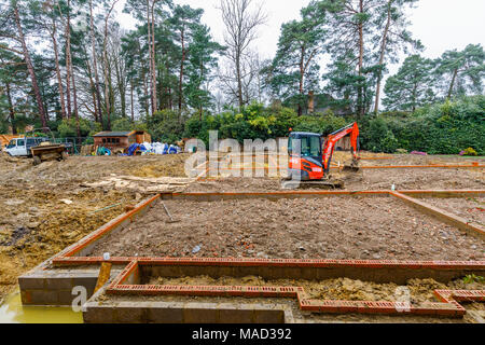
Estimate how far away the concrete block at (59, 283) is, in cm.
268.0
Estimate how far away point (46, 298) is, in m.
2.71
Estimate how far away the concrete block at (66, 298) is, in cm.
271.9
